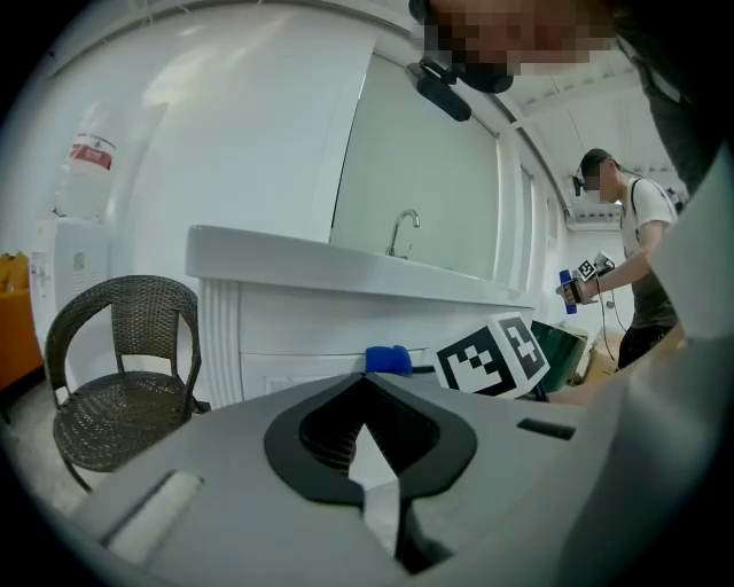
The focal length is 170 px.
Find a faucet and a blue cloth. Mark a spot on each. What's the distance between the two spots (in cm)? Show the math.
Faucet: pixel (395, 233), depth ≈ 77.2 cm
Blue cloth: pixel (388, 359), depth ≈ 23.5 cm
Offset across the image ≈ 37.4 cm
Depth offset = 77.2 − 23.5 = 53.7 cm
Distance = √(offset across the image² + depth offset²) = √(37.4² + 53.7²) = 65.4 cm
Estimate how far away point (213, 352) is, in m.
0.16
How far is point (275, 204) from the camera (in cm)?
60.7
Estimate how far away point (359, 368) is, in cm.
25.1
